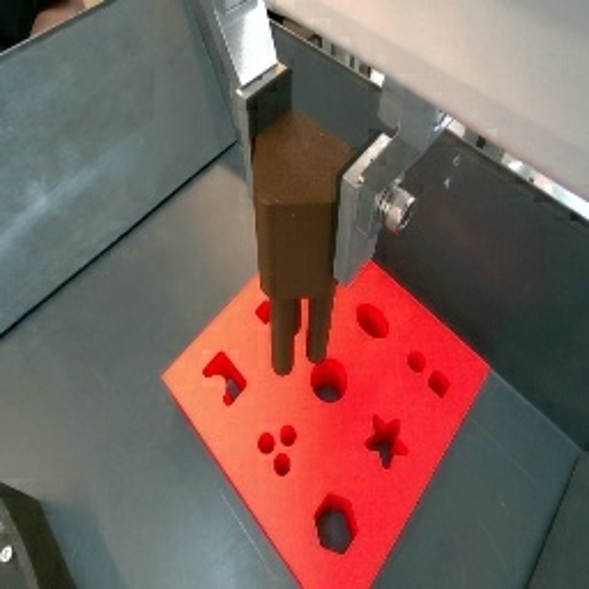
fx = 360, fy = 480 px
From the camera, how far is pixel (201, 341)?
37.0 cm.
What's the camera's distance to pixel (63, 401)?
39.8 cm.
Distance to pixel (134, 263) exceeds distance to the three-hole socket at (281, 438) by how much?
14.6 cm.
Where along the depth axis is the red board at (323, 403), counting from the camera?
33.7 cm.
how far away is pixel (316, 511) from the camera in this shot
30.0 cm.
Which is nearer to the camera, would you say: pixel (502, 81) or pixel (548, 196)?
Pixel (502, 81).
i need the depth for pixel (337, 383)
37.7 cm.
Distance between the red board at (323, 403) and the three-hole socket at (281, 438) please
4.5 cm.
